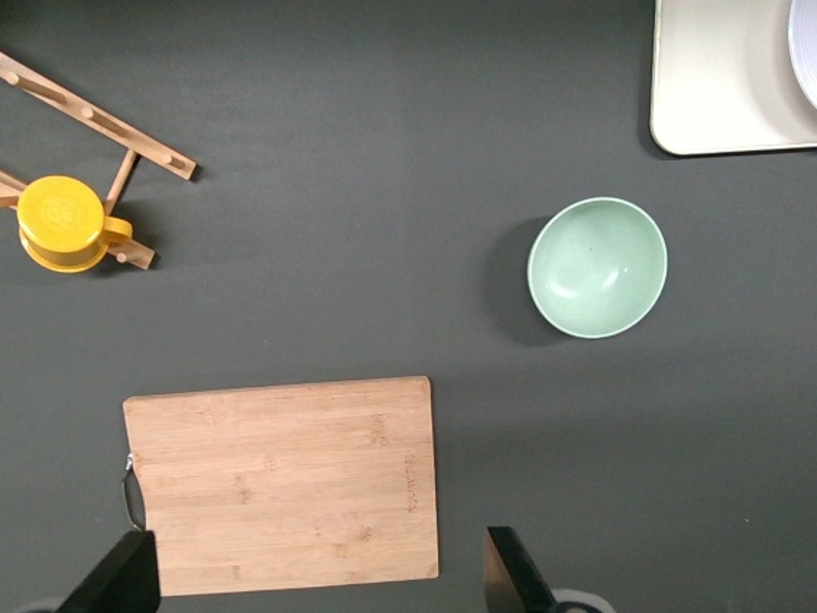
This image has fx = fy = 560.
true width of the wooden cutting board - 32 cm
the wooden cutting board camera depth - 62 cm
